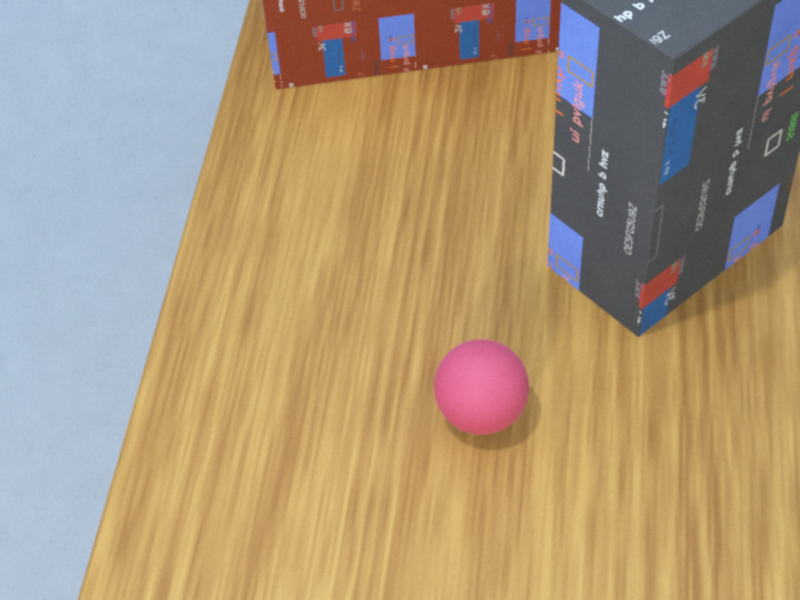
<question>How far away from the viewer does the spot at pixel column 795, row 191 sit? Measure in mm. No need to be exact. Reply in plain English.</question>
<answer>Roughly 724 millimetres from the viewpoint.</answer>
<question>Who's closer to the camera, the spot at pixel column 628, row 25 or the spot at pixel column 168, row 155? Reply in plain English.</question>
<answer>Going with the spot at pixel column 628, row 25.</answer>
<question>What is the depth value of the ball at column 481, row 386? Measure in mm. No need to be exact. Reply in plain English.</question>
<answer>That's 614 millimetres.</answer>
<question>Is the spot at pixel column 254, row 417 more in the foreground than the spot at pixel column 410, row 50? Yes or no?</question>
<answer>yes</answer>
<question>Is the spot at pixel column 475, row 167 less than 1000 millimetres from the camera? Yes or no?</question>
<answer>yes</answer>
